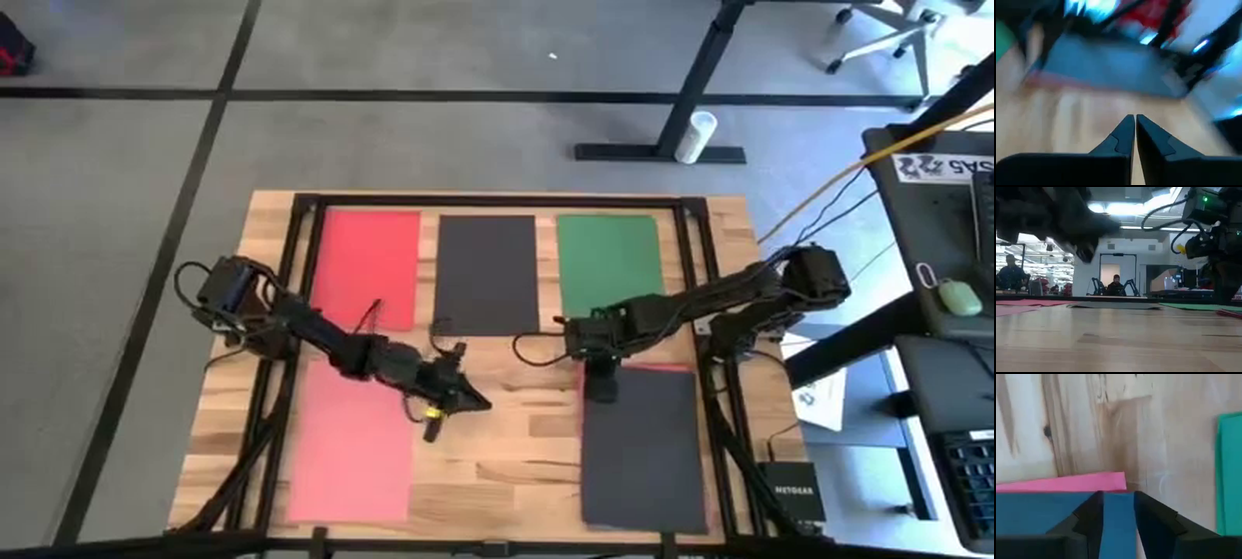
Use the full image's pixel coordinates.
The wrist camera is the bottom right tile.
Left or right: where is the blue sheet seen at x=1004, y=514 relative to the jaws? left
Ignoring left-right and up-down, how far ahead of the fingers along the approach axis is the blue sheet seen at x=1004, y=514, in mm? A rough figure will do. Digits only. 17
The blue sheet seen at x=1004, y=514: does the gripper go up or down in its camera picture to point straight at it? down
